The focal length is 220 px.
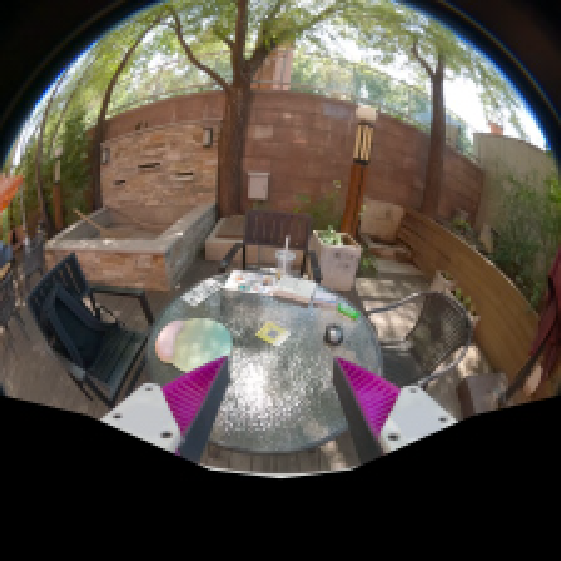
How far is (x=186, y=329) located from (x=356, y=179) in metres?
2.351

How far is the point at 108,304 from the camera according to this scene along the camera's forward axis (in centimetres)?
168.4

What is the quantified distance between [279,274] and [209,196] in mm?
2889

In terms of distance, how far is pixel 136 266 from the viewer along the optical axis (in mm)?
1840

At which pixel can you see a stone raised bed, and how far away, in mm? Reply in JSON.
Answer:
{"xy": [126, 244], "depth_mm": 1822}

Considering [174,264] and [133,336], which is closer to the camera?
[133,336]

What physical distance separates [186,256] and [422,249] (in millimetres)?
3406

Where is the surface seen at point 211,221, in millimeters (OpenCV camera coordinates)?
(-1056, -887, 3158)

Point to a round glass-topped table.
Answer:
(281,376)

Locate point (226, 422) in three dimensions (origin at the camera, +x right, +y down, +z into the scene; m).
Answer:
(-0.130, 0.342, 0.433)

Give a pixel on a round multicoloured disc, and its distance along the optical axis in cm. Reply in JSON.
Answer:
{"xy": [194, 339], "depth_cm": 64.4}

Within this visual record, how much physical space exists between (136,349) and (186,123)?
11.085ft

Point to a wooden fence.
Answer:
[494, 289]

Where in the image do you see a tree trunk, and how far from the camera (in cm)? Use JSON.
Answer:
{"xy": [244, 101], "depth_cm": 243.4}

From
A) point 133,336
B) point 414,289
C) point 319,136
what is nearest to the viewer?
point 133,336

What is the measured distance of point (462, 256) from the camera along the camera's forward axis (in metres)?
2.060

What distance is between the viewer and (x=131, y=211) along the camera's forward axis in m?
3.264

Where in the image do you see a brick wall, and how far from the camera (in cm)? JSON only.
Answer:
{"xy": [276, 151], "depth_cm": 314.2}

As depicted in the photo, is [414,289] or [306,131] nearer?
[414,289]

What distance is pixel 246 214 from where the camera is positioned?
5.028 ft

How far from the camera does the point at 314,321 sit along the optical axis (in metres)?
0.792

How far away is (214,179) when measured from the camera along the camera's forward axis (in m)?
3.139

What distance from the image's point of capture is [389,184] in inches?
132.75
